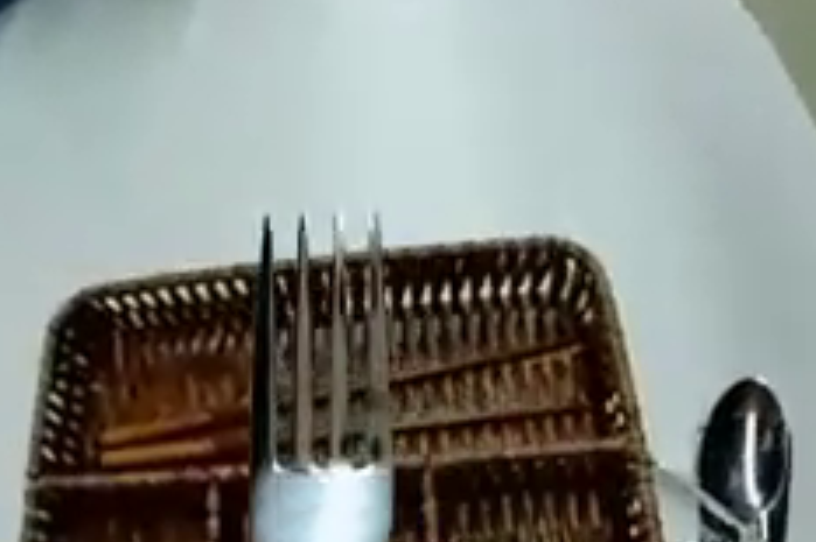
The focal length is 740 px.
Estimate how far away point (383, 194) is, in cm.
39.9
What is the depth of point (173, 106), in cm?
45.9
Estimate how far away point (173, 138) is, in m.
0.445
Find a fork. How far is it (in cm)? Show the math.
Position in the image: (320, 526)
Opposite edges: (253, 468), (390, 468)
Size in pixels = 390 - 253 = 137 px
True size ≈ 2.3 cm
Distance = focal length * true size / size in pixels = 740 * 2.3 / 137 = 12.4 cm
